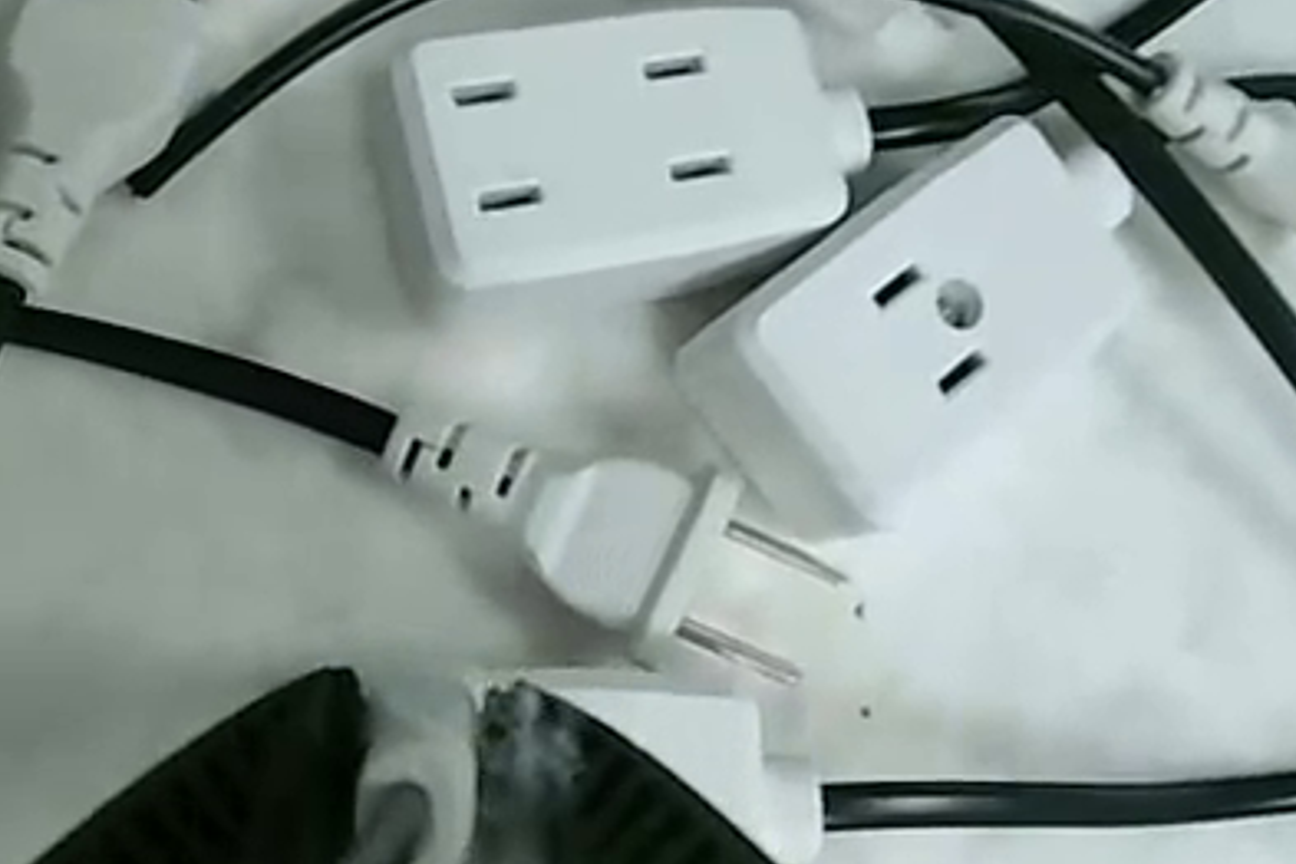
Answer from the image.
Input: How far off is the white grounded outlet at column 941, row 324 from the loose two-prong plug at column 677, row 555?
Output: 41mm
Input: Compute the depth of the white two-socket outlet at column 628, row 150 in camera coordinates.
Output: 167mm
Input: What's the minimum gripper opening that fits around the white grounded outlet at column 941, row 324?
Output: 28mm
